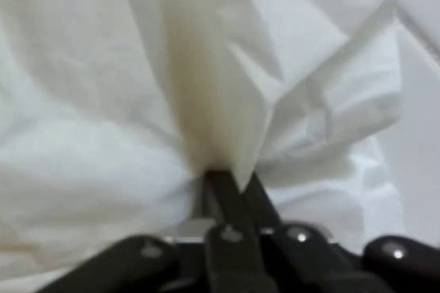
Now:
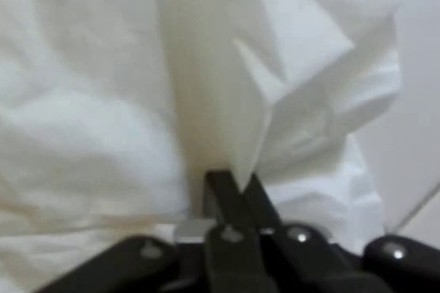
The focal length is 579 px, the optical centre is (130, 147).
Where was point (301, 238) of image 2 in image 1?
on the gripper
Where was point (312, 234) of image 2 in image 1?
on the gripper
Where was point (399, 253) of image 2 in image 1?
on the gripper
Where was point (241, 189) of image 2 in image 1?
on the gripper
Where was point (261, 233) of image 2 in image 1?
on the gripper
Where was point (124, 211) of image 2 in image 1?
out of view
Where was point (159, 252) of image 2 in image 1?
on the gripper
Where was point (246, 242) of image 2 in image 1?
on the gripper
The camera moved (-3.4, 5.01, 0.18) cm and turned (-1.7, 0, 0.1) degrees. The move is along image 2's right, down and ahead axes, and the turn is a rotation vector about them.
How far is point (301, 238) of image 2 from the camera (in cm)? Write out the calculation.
In image 1: it moves with the camera, so can't triangulate
Depth by eye ≈ 12.6 cm
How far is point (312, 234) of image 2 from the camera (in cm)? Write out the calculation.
In image 1: it moves with the camera, so can't triangulate
Depth by eye ≈ 12.8 cm
